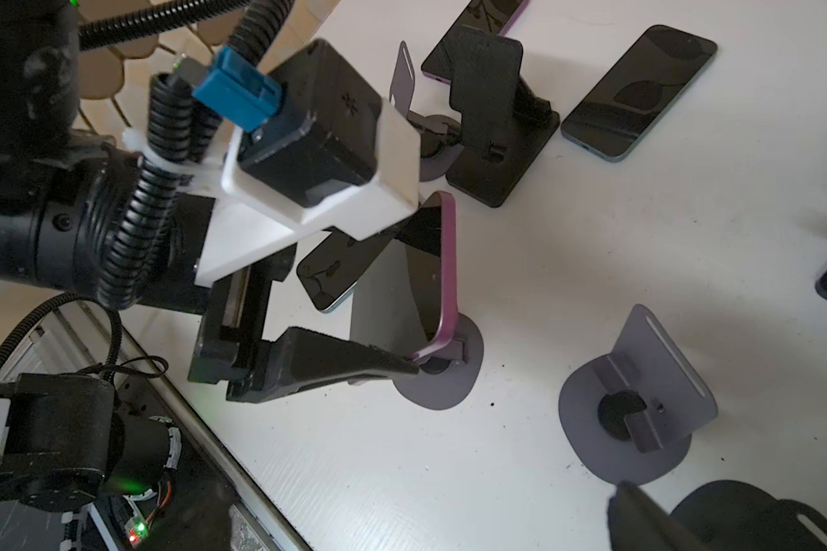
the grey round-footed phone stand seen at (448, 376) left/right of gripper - right
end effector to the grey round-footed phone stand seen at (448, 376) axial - 9.0 inches
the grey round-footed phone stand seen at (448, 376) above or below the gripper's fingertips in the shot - above
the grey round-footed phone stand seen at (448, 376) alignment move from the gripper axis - 1.1 inches to the right; 6.3 inches down
